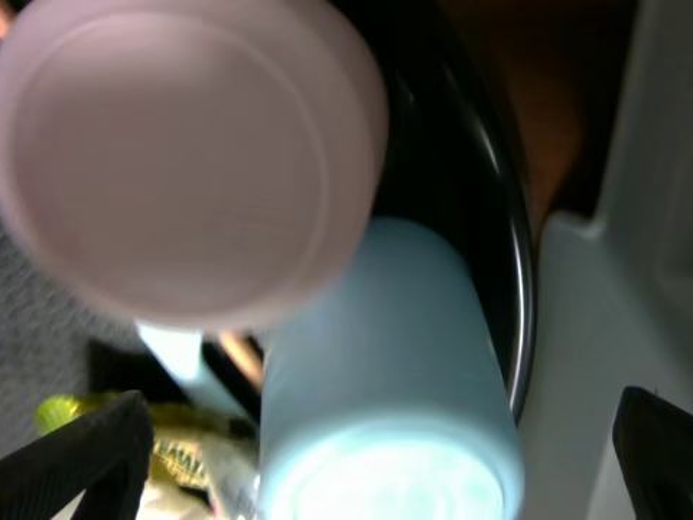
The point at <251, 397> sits 176 millimetres from the camera.
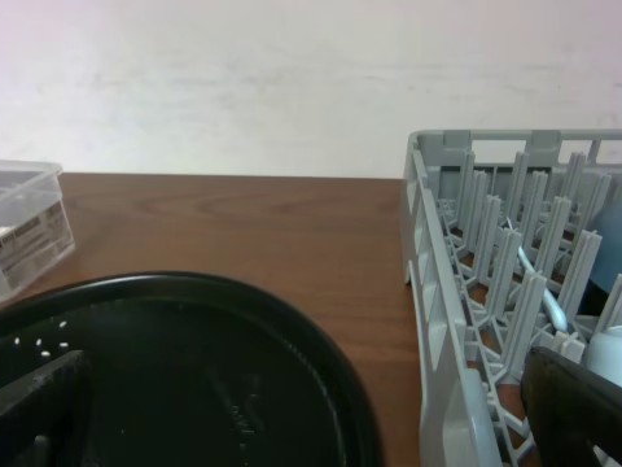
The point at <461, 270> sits 392 millimetres from the camera.
